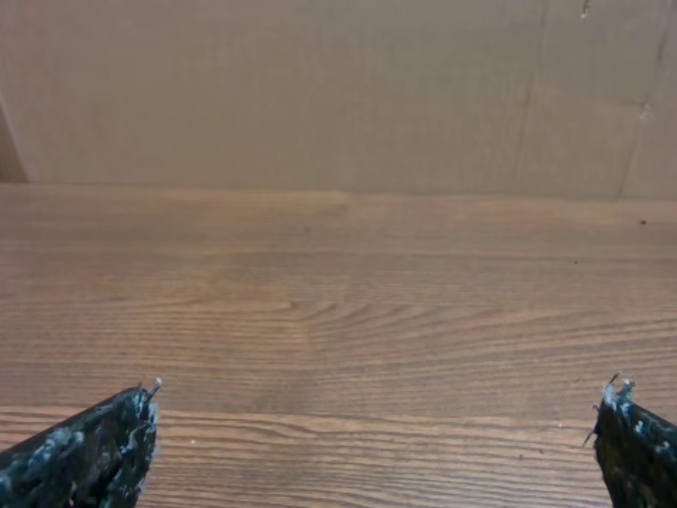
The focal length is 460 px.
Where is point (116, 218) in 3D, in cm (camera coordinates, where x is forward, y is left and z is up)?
(57.0, 26.2, 4.3)

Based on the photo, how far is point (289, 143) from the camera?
606 millimetres

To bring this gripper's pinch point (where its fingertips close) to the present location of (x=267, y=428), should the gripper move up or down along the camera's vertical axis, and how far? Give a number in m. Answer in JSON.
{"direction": "down", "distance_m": 0.077}

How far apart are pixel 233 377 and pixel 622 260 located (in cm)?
39.5

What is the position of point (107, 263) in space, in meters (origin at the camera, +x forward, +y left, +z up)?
(0.480, 0.229, -0.009)

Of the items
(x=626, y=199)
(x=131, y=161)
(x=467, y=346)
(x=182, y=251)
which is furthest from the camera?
(x=131, y=161)

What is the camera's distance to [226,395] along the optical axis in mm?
322

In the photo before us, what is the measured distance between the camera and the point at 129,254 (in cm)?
49.6

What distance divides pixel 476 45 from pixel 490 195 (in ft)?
0.615

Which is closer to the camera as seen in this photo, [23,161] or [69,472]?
[69,472]

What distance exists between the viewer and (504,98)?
21.50 inches

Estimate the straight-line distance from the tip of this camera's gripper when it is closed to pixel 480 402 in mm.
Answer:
236

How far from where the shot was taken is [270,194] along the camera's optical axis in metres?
0.622

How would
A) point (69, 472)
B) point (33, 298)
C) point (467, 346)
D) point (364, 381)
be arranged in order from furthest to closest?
point (33, 298) → point (467, 346) → point (364, 381) → point (69, 472)

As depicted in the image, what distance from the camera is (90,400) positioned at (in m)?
0.325

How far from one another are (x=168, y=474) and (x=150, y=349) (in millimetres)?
117

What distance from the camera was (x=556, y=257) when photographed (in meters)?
0.459

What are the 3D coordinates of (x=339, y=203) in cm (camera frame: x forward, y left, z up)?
(59.0, -0.2, 6.4)

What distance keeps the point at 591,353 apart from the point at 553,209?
0.268 m

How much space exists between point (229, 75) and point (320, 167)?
6.16 inches

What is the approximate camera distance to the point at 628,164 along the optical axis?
0.567 metres

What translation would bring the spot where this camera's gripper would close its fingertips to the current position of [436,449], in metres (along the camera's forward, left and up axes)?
(0.180, -0.052, -0.085)

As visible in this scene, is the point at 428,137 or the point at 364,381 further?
the point at 428,137

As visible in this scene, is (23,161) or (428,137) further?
(23,161)

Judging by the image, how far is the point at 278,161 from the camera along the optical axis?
622mm

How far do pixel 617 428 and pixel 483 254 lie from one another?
1.315ft

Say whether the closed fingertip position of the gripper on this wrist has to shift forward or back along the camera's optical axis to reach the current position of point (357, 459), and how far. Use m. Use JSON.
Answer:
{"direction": "forward", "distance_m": 0.178}
